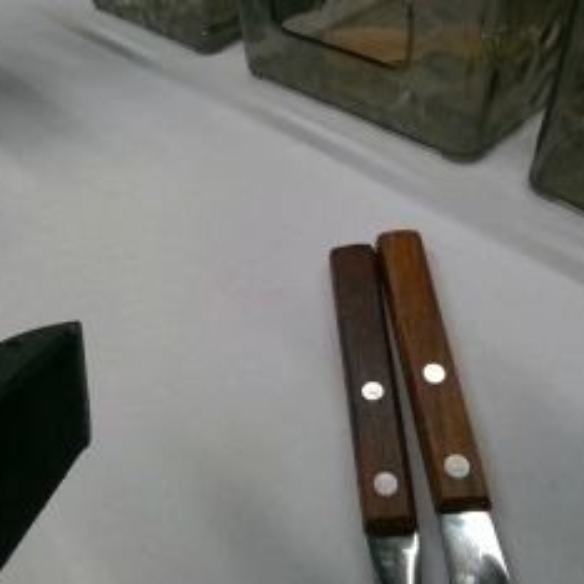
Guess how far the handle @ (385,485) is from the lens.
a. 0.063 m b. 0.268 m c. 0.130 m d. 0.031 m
c

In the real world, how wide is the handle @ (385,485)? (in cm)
1.4 cm

